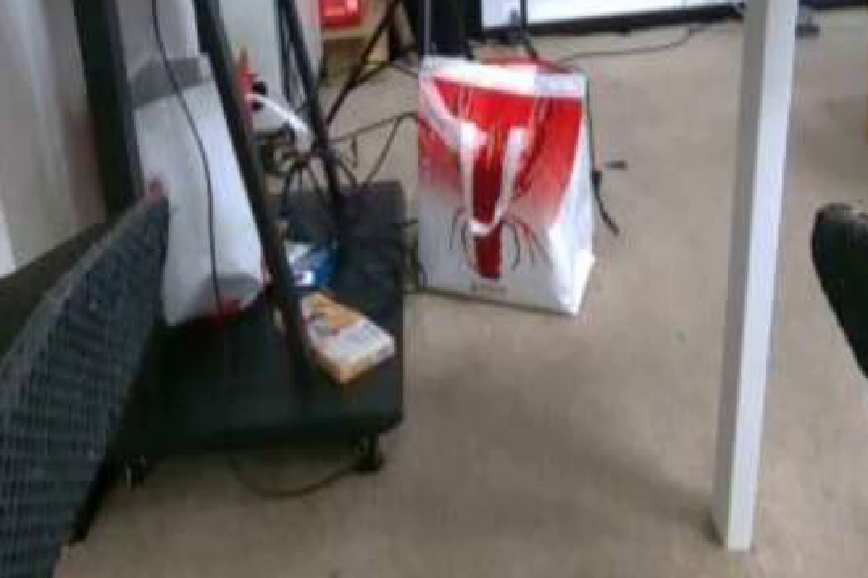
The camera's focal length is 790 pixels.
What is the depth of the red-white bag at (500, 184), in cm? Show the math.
Actual span ≈ 29.3 cm
Opposite edges: (419, 183), (591, 187)
Span in the image = sqrt((591 - 419)^2 + (187 - 183)^2) = 172 px
Depth = focal length * actual span / span in the image = 790 * 29.3 / 172 = 134.6 cm
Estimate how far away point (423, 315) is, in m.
1.355
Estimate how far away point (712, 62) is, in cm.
252.4
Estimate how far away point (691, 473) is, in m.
0.988
